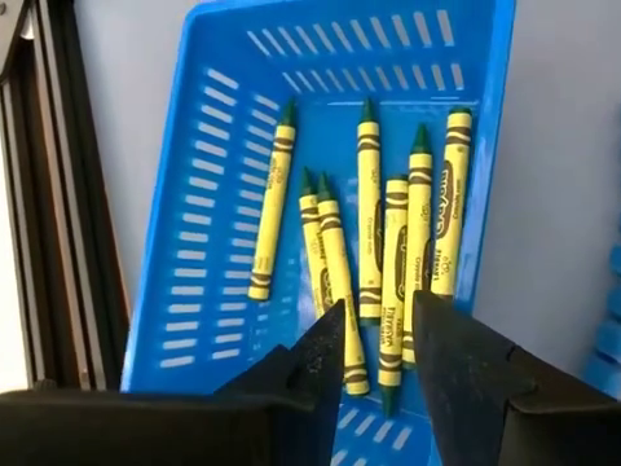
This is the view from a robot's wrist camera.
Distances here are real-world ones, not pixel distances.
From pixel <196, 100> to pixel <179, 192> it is 3.6 cm.
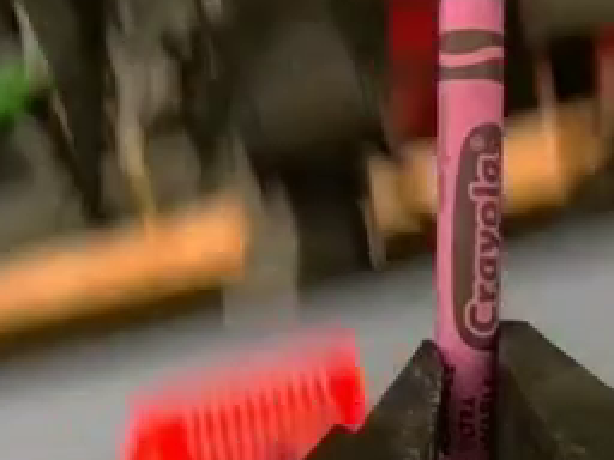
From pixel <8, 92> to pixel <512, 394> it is 200.1 cm.
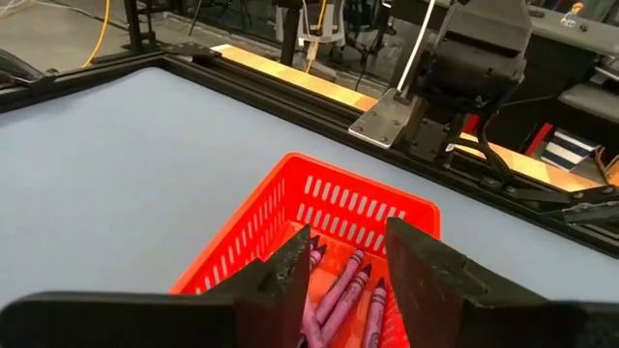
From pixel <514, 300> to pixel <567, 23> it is 69.5 cm.
